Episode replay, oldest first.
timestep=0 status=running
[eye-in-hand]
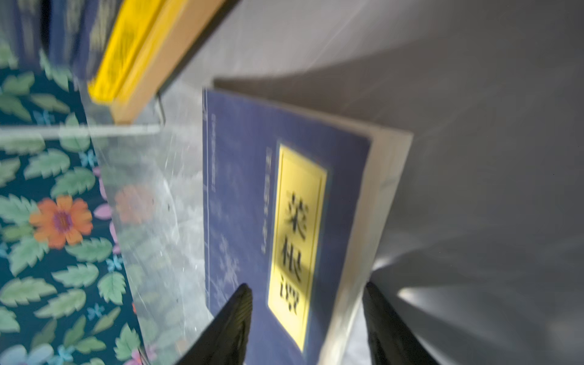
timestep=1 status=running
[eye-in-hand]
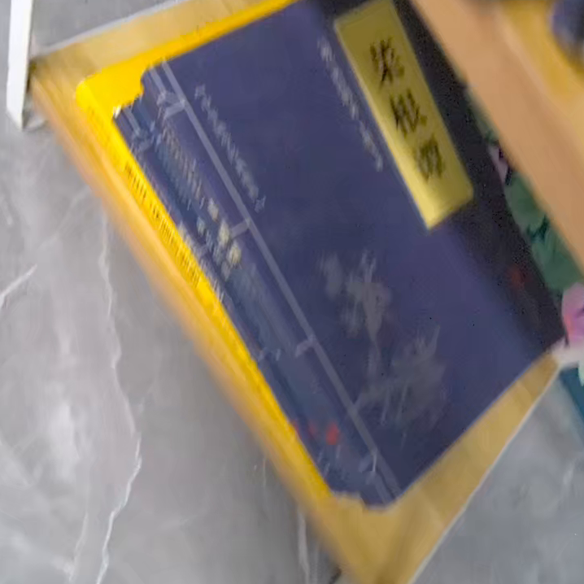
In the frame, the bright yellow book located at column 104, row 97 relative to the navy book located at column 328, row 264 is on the left.
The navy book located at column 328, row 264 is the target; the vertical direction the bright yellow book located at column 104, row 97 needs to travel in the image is down.
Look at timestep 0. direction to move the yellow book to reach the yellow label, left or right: right
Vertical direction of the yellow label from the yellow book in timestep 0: down
